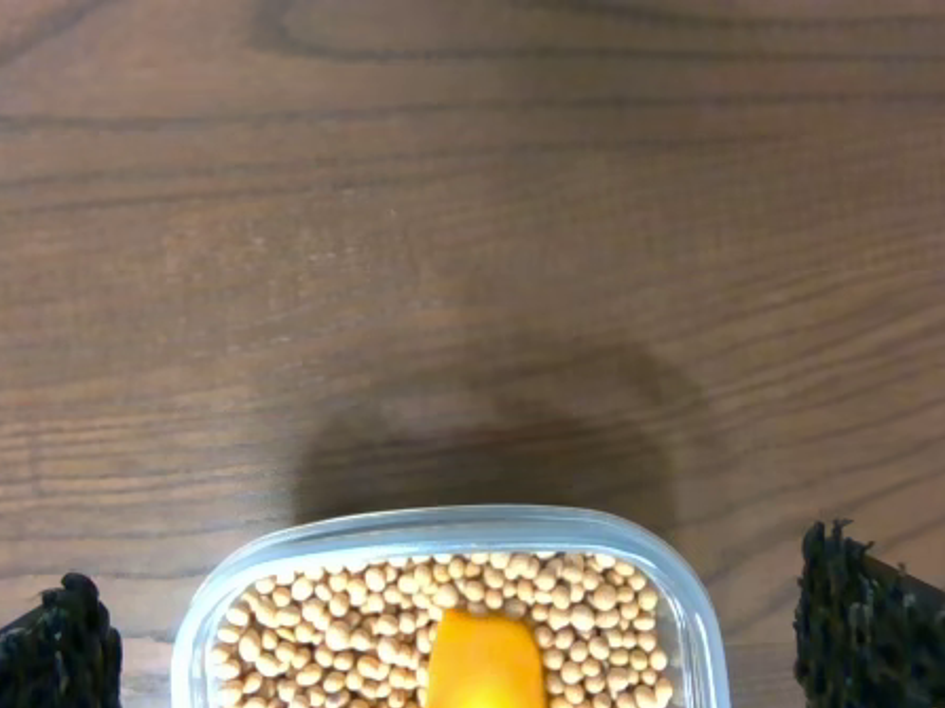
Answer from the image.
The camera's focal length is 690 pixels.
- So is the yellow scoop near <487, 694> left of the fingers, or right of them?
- right
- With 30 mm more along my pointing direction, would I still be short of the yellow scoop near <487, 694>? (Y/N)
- Y
